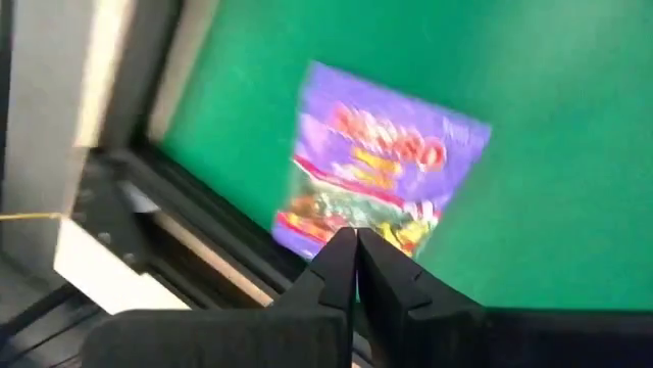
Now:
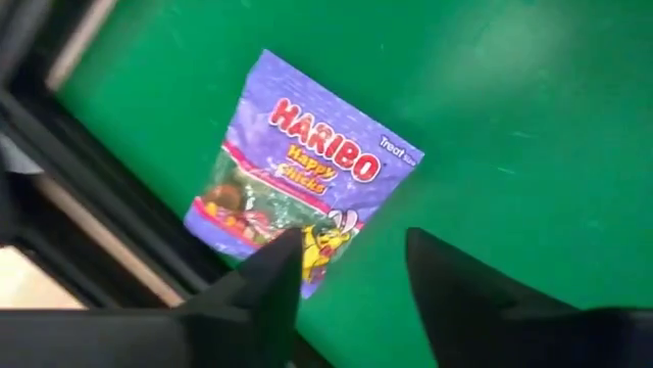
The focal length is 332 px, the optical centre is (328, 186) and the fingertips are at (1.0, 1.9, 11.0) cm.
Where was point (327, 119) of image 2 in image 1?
[383, 115]
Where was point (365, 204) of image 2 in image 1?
[439, 192]
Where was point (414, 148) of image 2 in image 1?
[479, 124]
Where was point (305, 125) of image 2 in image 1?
[364, 125]
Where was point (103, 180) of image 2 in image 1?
[202, 208]
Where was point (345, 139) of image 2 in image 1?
[405, 131]
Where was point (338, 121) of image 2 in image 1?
[395, 114]
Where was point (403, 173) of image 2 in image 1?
[472, 152]
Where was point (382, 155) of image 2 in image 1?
[446, 139]
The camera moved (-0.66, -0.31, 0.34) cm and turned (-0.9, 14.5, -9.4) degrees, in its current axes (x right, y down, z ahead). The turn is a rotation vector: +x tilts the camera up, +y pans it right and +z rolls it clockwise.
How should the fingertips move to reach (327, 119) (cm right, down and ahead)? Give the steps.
Same point in image 1: (383, 115)
Lens distortion: small
Without the rotation = (383, 115) rotated by (0.9, -14.5, 9.4) degrees = (310, 114)
Disparity in x = 310 - 327 = -17 px
Pixels from centre = 310 - 328 = -18 px
Depth = (focal length · move right - pixels from centre · move ahead) / disparity = (332 · (-0.66) - (-18) · 0.34) / (-17) = (-219.12 - (-6.12)) / (-17) = -213 / (-17) = 12.5 cm
Right of the camera = (x - centre x) · depth / focal length = (327 - 328) · 12.5 / 332 = 0.0 cm
Down from the camera = (y - centre y) · depth / focal length = (119 - 186) · 12.5 / 332 = -2.5 cm
Offset = (right, down, depth) - fingertips = (0.0, -2.5, 12.5) - (1.0, 1.9, 11.0) = (-1.0, -4.4, 1.5) cm
Would closing now pinch that exact spot? no
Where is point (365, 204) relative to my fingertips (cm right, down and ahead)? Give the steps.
Same point in image 1: (439, 192)
Lens distortion: small
Without the rotation = (439, 192) rotated by (0.9, -14.5, 9.4) degrees = (350, 197)
Disparity in x = 350 - 365 = -15 px
Pixels from centre = 350 - 328 = 22 px
Depth = (focal length · move right - pixels from centre · move ahead) / disparity = (332 · (-0.66) - 22 · 0.34) / (-15) = (-219.12 - 7.48) / (-15) = -226.6 / (-15) = 15.1 cm
Right of the camera = (x - centre x) · depth / focal length = (365 - 328) · 15.1 / 332 = 1.7 cm
Down from the camera = (y - centre y) · depth / focal length = (204 - 186) · 15.1 / 332 = 0.8 cm
Offset = (right, down, depth) - fingertips = (1.7, 0.8, 15.1) - (1.0, 1.9, 11.0) = (0.7, -1.1, 4.1) cm
Would closing now pinch that exact spot? no
